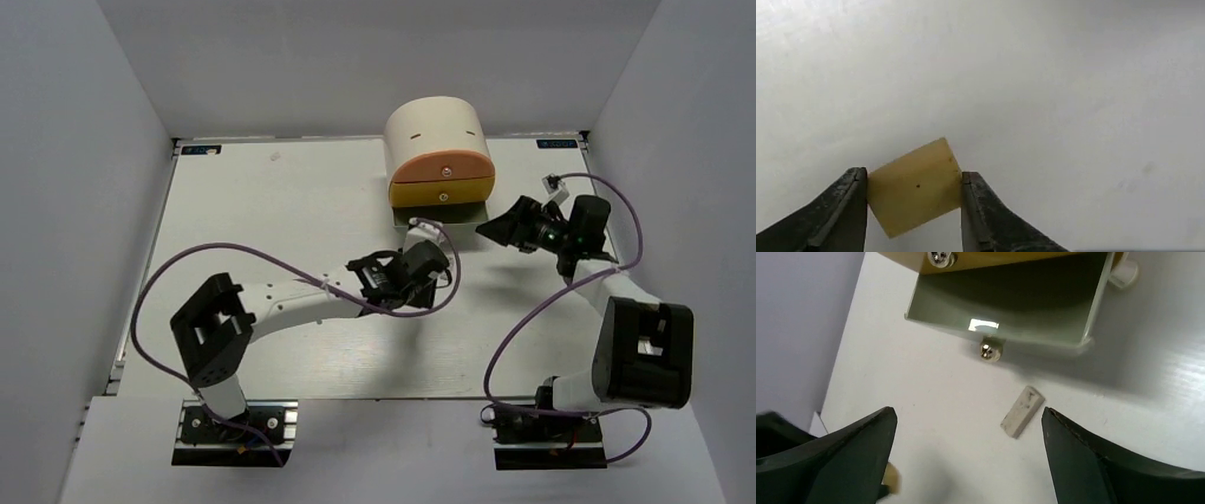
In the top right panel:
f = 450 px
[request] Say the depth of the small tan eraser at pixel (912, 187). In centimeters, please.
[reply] Approximately 14.0 cm
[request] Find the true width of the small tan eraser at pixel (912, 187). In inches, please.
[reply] Approximately 1.2 in
